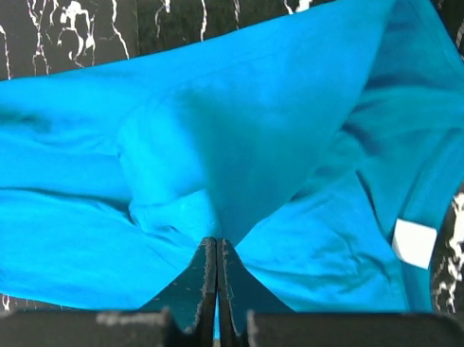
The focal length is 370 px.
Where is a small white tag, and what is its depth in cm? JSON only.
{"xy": [413, 238], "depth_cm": 24.0}
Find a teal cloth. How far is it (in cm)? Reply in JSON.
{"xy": [283, 136], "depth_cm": 22.7}
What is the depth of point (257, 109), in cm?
23.3
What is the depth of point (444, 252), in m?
0.239
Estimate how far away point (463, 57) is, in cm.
21.3
